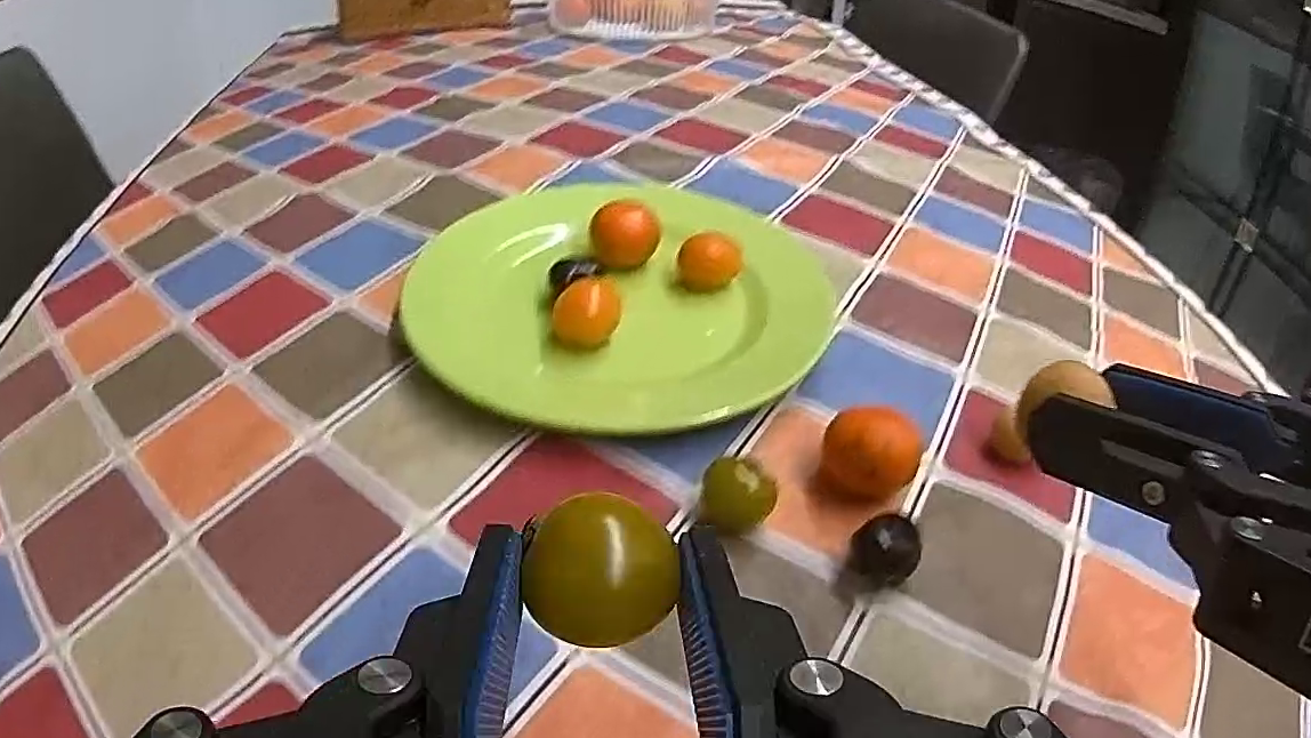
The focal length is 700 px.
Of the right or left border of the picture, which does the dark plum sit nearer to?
right

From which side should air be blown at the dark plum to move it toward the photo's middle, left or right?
right

